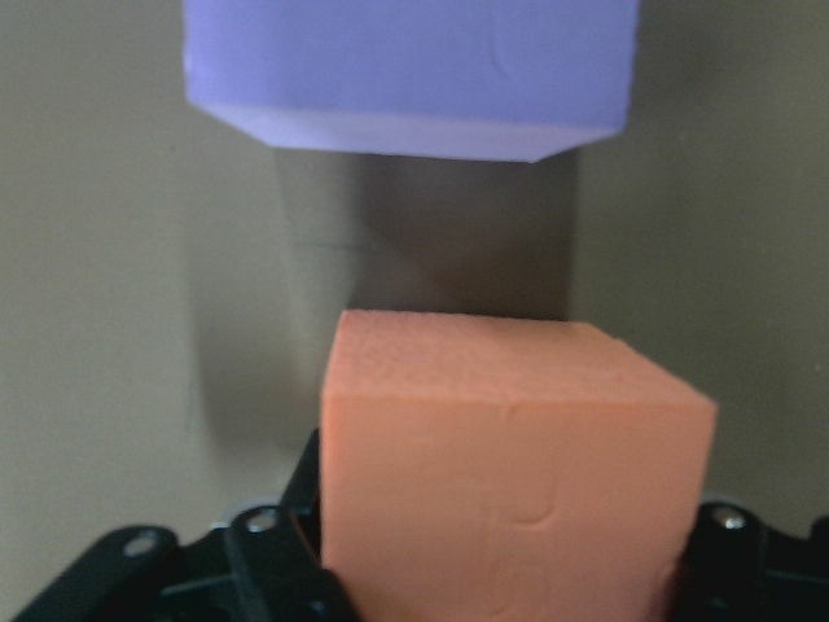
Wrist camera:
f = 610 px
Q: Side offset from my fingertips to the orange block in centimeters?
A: Right 0.4 cm
